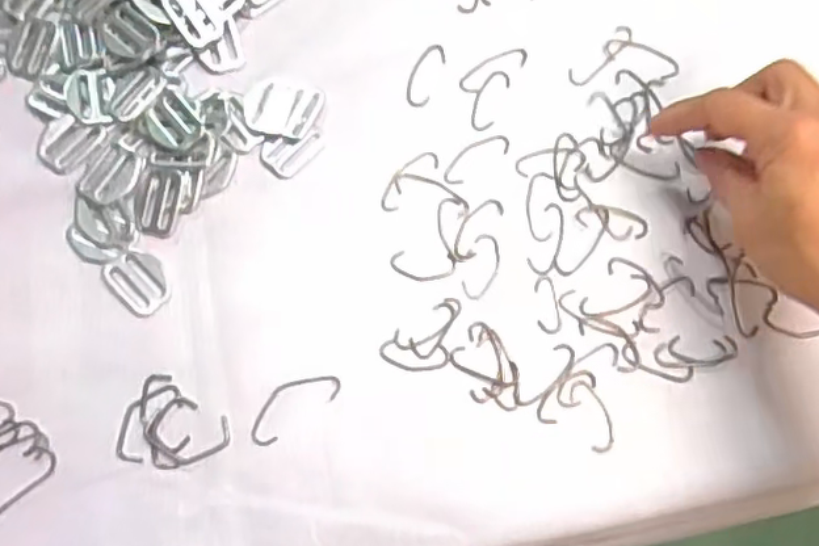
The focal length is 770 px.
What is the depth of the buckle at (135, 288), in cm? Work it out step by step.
Edges: (121, 254), (157, 311)
Actual size ≈ 3.2 cm
Size in pixels = √((157 − 121)² + (311 − 254)²) = 67 px
Distance = focal length × actual size / size in pixels = 770 × 3.2 / 67 = 36.8 cm
